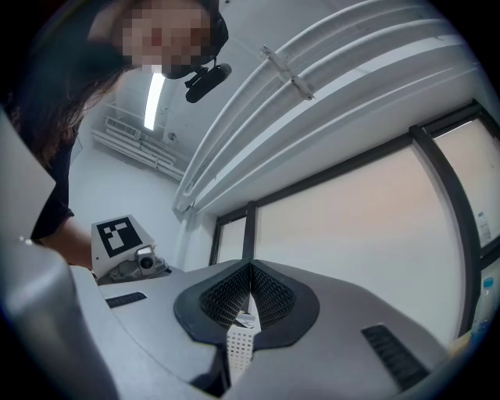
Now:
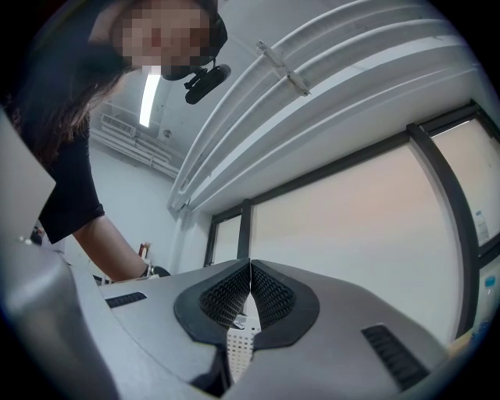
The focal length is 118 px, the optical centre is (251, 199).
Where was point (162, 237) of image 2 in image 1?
[167, 238]
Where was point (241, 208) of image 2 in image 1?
[245, 210]
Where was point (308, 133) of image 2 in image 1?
[312, 137]
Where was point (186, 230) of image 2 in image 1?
[191, 231]
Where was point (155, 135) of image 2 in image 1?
[159, 138]
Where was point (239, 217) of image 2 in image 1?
[244, 219]
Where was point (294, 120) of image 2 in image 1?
[298, 123]
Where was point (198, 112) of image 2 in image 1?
[203, 116]
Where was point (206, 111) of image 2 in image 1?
[211, 115]
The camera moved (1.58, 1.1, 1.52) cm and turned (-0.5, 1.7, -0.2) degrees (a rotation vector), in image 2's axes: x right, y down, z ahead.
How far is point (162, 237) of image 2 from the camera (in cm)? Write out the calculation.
In image 1: (167, 238)
Lens distortion: too large to triangulate
Depth by eye ≈ 204.1 cm
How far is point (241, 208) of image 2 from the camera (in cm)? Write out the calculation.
In image 1: (245, 210)
Lens distortion: small
With the camera's turn undone = (245, 210) rotated by (0.5, -1.7, 0.2) degrees = (241, 209)
Parallax in y = 209 - 208 = 1 px, too small to triangulate
Depth by eye ≈ 146.3 cm
